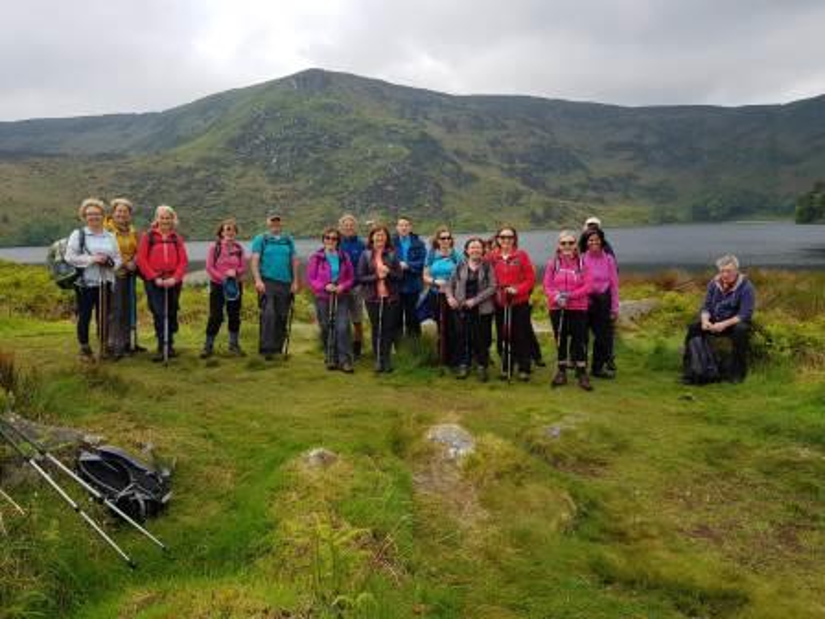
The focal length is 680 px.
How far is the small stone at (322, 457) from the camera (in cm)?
605.5
